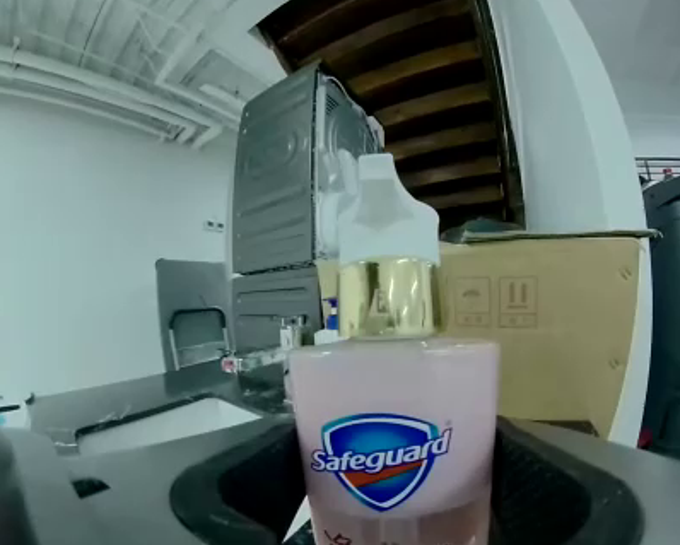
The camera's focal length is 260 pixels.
### Checking: how far is the pink soap bottle located at (393, 518) from my camera right now? Answer in a sentence.
The depth is 0.054 metres.

### Checking: how far is pixel (241, 108) from my camera right now? Answer in a sentence.
The depth is 1.982 metres.

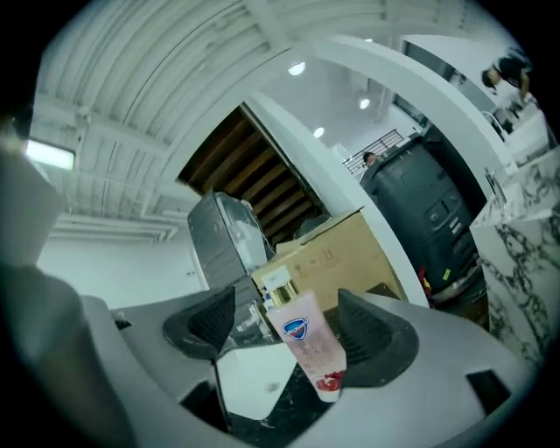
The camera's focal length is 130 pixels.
### Checking: how far is the cardboard box located at (332, 256) from my camera right now? Answer in a sentence.
The depth is 0.417 metres.

### Checking: how far is pixel (298, 129) from my camera right now? Answer in a sentence.
The depth is 0.762 metres.

